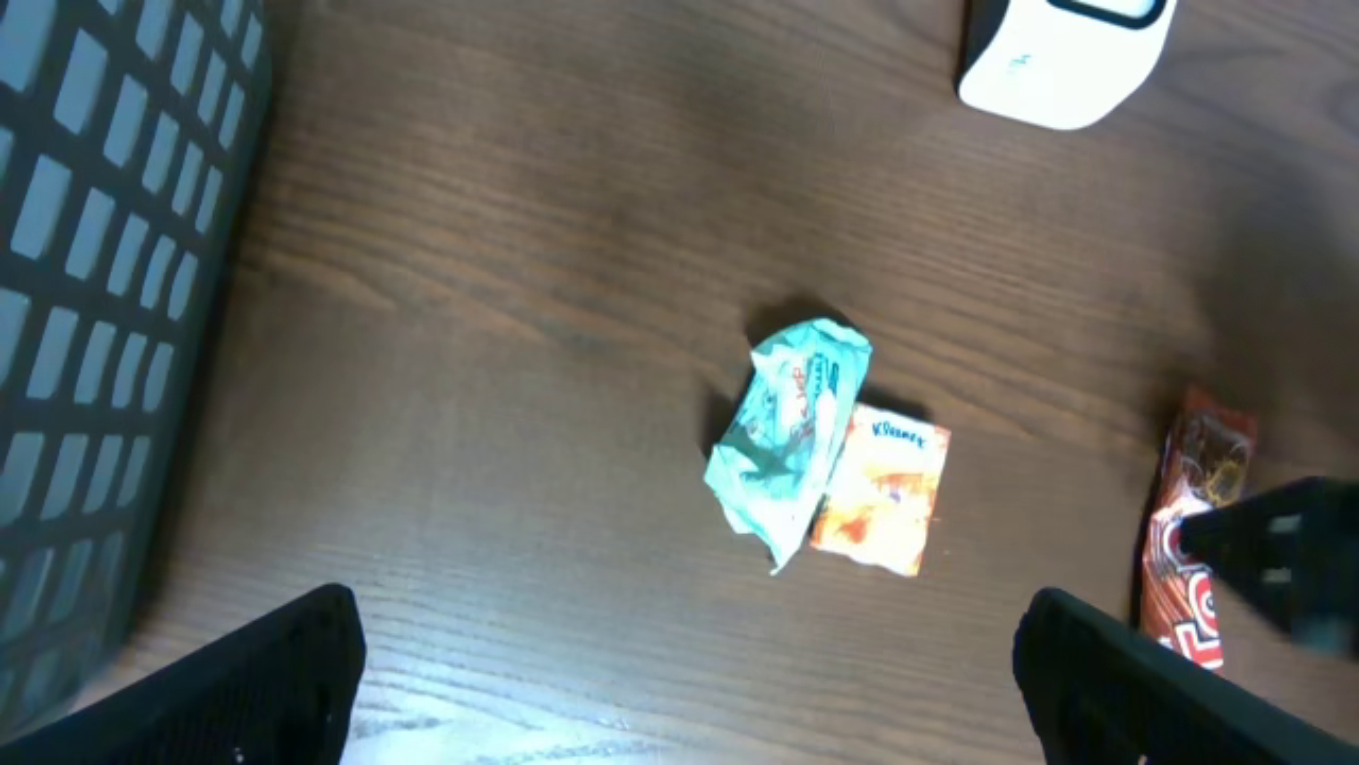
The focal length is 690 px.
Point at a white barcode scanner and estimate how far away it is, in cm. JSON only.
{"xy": [1058, 54], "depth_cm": 34.4}
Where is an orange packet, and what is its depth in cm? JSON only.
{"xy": [871, 530], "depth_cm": 32.4}
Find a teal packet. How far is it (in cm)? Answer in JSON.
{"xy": [776, 453], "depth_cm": 31.6}
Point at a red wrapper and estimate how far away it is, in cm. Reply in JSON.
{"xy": [1211, 445], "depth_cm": 39.2}
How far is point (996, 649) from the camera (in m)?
0.36
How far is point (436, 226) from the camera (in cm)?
33.8
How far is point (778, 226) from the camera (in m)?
0.37
